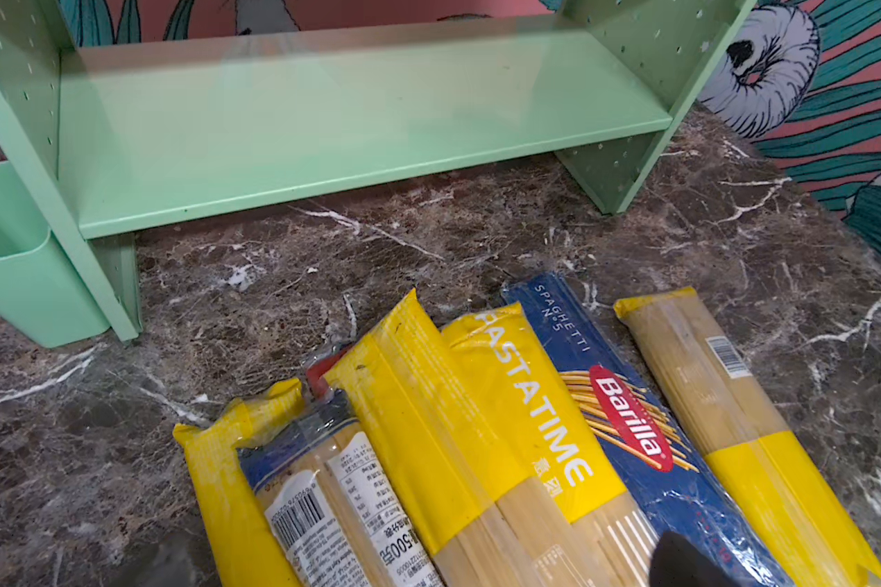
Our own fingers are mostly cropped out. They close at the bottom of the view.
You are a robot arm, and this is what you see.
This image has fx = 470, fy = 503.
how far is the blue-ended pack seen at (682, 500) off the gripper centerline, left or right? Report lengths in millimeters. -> right: 181
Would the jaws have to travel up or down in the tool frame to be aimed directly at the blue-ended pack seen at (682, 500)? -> down
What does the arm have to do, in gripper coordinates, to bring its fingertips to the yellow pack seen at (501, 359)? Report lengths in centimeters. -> right: 6.3, down: 10.0 and forward: 21.2
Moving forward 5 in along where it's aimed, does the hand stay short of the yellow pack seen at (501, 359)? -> yes
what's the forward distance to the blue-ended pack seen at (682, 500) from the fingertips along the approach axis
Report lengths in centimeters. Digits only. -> 15.8
